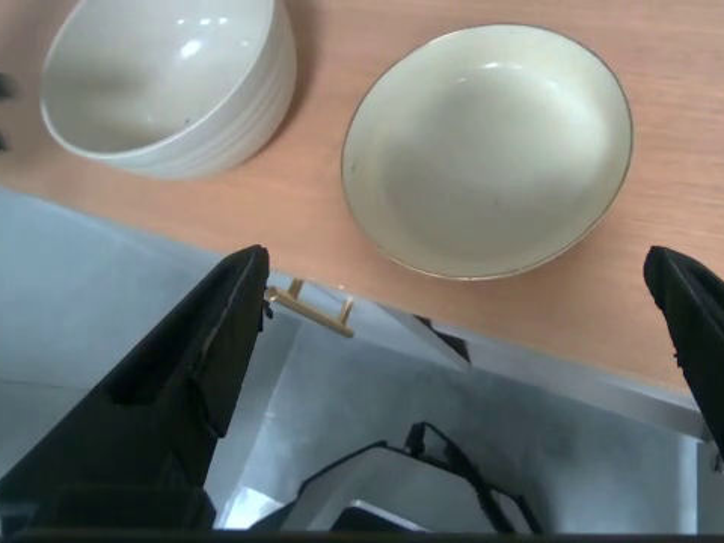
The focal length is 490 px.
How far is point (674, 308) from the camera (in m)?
0.110
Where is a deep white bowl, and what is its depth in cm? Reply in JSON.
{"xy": [169, 83], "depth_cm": 31.1}
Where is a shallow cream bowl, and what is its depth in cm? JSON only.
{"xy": [487, 148], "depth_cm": 26.6}
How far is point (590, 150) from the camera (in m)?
0.244
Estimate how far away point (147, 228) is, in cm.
30.8
